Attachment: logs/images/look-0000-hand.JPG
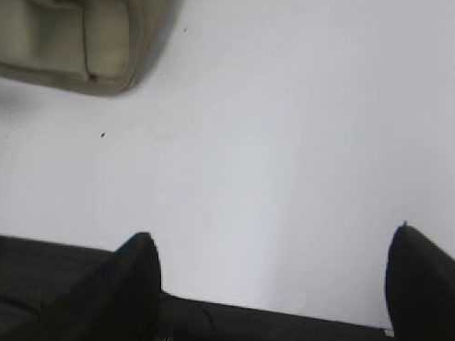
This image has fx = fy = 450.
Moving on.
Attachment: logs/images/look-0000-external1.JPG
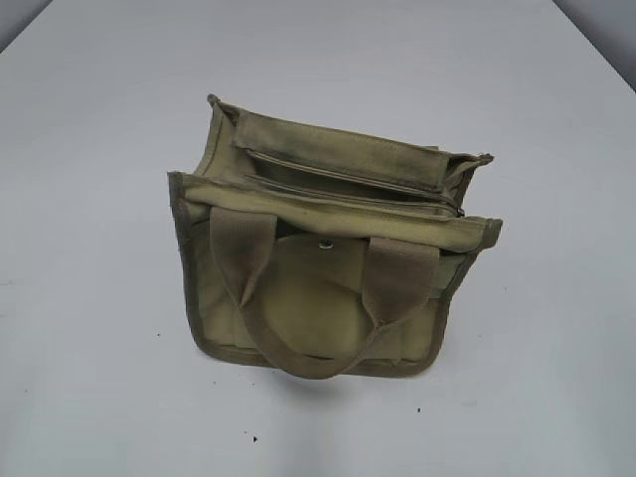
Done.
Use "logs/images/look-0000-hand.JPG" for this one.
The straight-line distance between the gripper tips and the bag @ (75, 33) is 208 mm.
